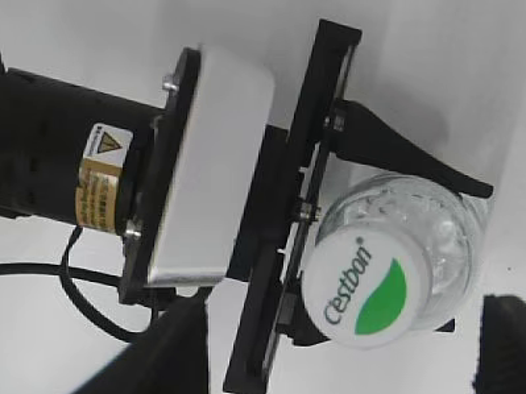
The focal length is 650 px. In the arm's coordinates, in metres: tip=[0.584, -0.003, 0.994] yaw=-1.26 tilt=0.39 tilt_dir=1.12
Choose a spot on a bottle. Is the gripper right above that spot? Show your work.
Bottle: at (393, 266)
Spot straight below the gripper: (385, 293)
Gap right in the picture ≈ 0.002 m
Gap up in the picture ≈ 0.007 m
Picture right, in the arm's axes = (cos(yaw), sin(yaw)) = (cos(-1.26), sin(-1.26)) = (0.306, -0.952)
Picture up, in the arm's axes = (-sin(yaw), cos(yaw)) = (0.952, 0.306)
Move = gap right * picture right + gap up * picture up = 0.002 * (0.306, -0.952) + 0.007 * (0.952, 0.306) = (0.007, 0.000) m
New position = tip + move = (0.584, -0.003) + (0.007, 0.000) = (0.591, -0.003) m
Length of the move = sqrt(0.007^2 + 0.000^2) = 0.007 m
Lined up (within 0.02 m)? 0.007 < 0.02, so yes
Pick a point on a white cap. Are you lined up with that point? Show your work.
White cap: at (367, 280)
Spot straight below the gripper: (385, 293)
Gap right in the picture ≈ -0.004 m
Gap up in the picture ≈ 0.003 m
Picture right, in the arm's axes = (cos(yaw), sin(yaw)) = (cos(-1.26), sin(-1.26)) = (0.306, -0.952)
Picture up, in the arm's axes = (-sin(yaw), cos(yaw)) = (0.952, 0.306)
Move = gap right * picture right + gap up * picture up = -0.004 * (0.306, -0.952) + 0.003 * (0.952, 0.306) = (0.002, 0.005) m
New position = tip + move = (0.584, -0.003) + (0.002, 0.005) = (0.586, 0.002) m
Length of the move = sqrt(0.002^2 + 0.005^2) = 0.005 m
Lined up (within 0.02 m)? 0.005 < 0.02, so yes
